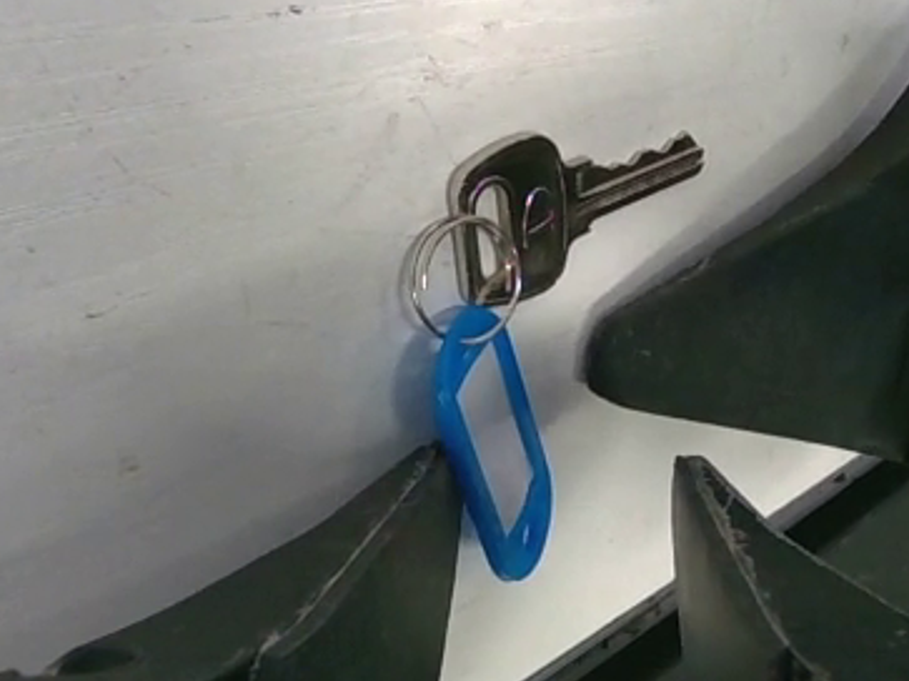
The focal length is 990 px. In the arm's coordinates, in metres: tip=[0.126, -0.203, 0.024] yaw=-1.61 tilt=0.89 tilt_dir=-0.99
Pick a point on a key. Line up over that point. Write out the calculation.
Key: pixel (542, 196)
Spot straight below the gripper: (496, 436)
Offset right in the image ≈ 0.010 m
Offset up in the image ≈ 0.038 m
Image right, in the arm's axes = (cos(yaw), sin(yaw)) = (cos(-1.61), sin(-1.61)) = (-0.039, -0.999)
Image up, in the arm's axes = (-sin(yaw), cos(yaw)) = (0.999, -0.039)
Move = offset right * image right + offset up * image up = 0.010 * (-0.039, -0.999) + 0.038 * (0.999, -0.039) = (0.038, -0.011) m
Goal = tip + move = (0.126, -0.203) + (0.038, -0.011) = (0.164, -0.214) m
Length of the move = sqrt(0.038^2 + (-0.011)^2) = 0.040 m
Already lined up (within 0.02 m)? 0.040 >= 0.02, so no
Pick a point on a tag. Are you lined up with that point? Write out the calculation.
Tag: pixel (514, 544)
Spot straight below the gripper: (496, 436)
Offset right in the image ≈ -0.001 m
Offset up in the image ≈ -0.018 m
Image right, in the arm's axes = (cos(yaw), sin(yaw)) = (cos(-1.61), sin(-1.61)) = (-0.039, -0.999)
Image up, in the arm's axes = (-sin(yaw), cos(yaw)) = (0.999, -0.039)
Move = offset right * image right + offset up * image up = -0.001 * (-0.039, -0.999) + (-0.018) * (0.999, -0.039) = (-0.018, 0.002) m
Goal = tip + move = (0.126, -0.203) + (-0.018, 0.002) = (0.108, -0.201) m
Length of the move = sqrt((-0.018)^2 + 0.002^2) = 0.018 m
Lined up (within 0.02 m)? 0.018 < 0.02, so yes
